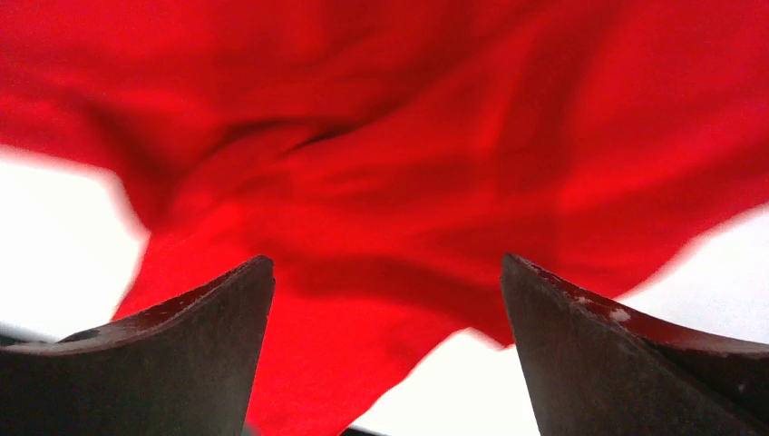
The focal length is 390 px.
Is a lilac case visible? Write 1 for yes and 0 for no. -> 0
